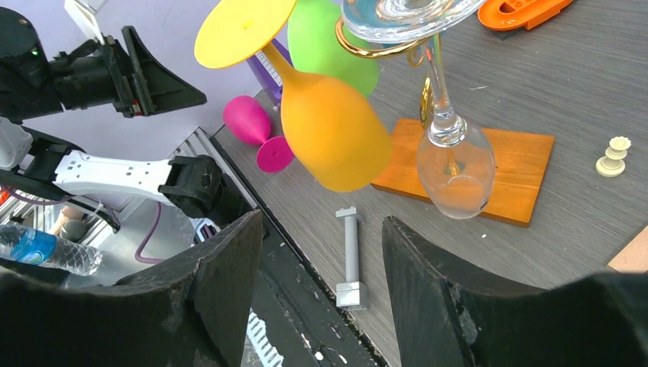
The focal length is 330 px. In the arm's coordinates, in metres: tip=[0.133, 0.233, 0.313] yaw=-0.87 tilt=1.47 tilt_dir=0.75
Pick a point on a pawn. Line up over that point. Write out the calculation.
Pawn: at (610, 164)
Going straight down, the gripper lands at: (443, 328)
Error right in the picture ≈ 0.214 m
Error up in the picture ≈ 0.152 m
Picture right, in the arm's axes = (cos(yaw), sin(yaw)) = (cos(-0.87), sin(-0.87)) = (0.645, -0.764)
Picture up, in the arm's axes = (-sin(yaw), cos(yaw)) = (0.764, 0.645)
Move = error right * picture right + error up * picture up = 0.214 * (0.645, -0.764) + 0.152 * (0.764, 0.645) = (0.254, -0.065) m
Target = tip + move = (0.133, 0.233) + (0.254, -0.065) = (0.387, 0.168) m
Length of the move = sqrt(0.254^2 + (-0.065)^2) = 0.262 m
Lined up to begin with (within 0.02 m)? 0.262 >= 0.02, so no
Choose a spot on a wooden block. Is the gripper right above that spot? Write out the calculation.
Wooden block: at (520, 148)
Going straight down, the gripper lands at: (443, 328)
Error right in the picture ≈ 0.137 m
Error up in the picture ≈ 0.198 m
Picture right, in the arm's axes = (cos(yaw), sin(yaw)) = (cos(-0.87), sin(-0.87)) = (0.645, -0.764)
Picture up, in the arm's axes = (-sin(yaw), cos(yaw)) = (0.764, 0.645)
Move = error right * picture right + error up * picture up = 0.137 * (0.645, -0.764) + 0.198 * (0.764, 0.645) = (0.240, 0.023) m
Target = tip + move = (0.133, 0.233) + (0.240, 0.023) = (0.373, 0.256) m
Length of the move = sqrt(0.240^2 + 0.023^2) = 0.241 m
Lined up (within 0.02 m)? 0.241 >= 0.02, so no
